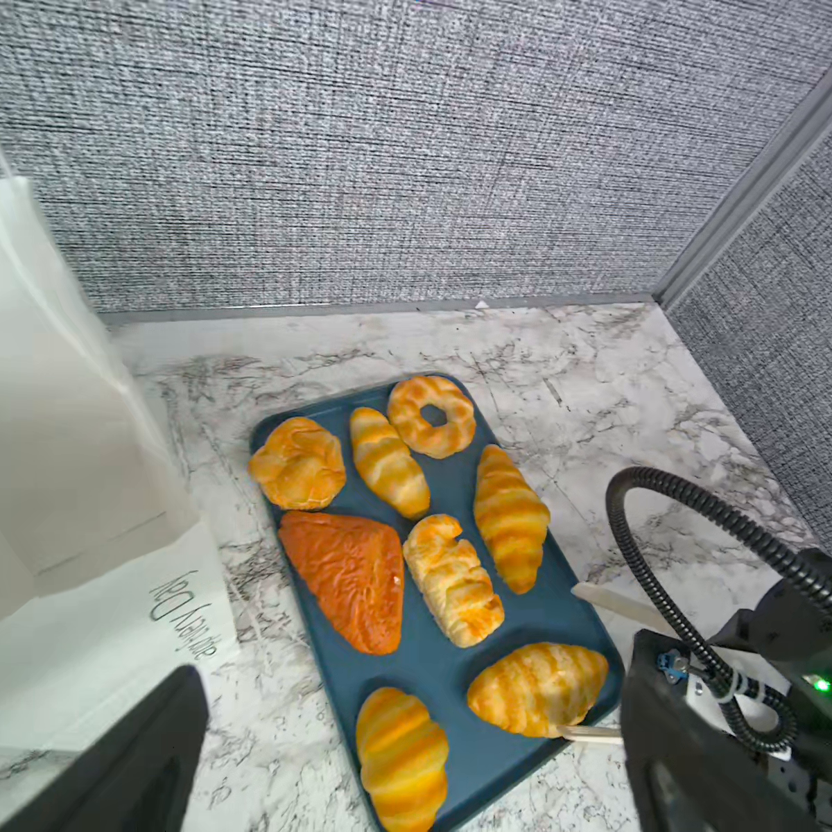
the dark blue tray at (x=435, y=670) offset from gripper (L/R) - Right by 28 mm
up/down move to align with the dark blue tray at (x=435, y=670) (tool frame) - Down by 282 mm
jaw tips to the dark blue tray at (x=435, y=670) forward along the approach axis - 220 mm
